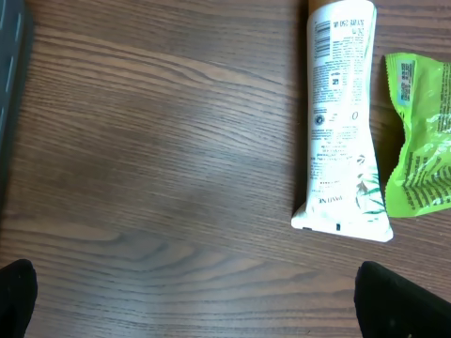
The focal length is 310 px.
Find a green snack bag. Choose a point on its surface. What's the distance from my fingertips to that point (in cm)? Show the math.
Where the fingertips would meet: pixel (189, 278), depth: about 9.5 cm
Green snack bag: pixel (440, 179), depth: about 25.2 cm
Forward = object depth - fingertip depth = 25.2 - 9.5 = 15.7 cm
Right of the fingertips: about 20.7 cm
Down from the fingertips: about -2.6 cm
Total distance = sqrt(forward^2 + right^2 + down^2) = sqrt(15.7^2 + 20.7^2 + (-2.6)^2) = 26.1 cm
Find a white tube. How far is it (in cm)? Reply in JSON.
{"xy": [342, 210], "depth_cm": 23.8}
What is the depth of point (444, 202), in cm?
23.9
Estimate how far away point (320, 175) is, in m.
0.24
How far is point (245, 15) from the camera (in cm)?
26.4
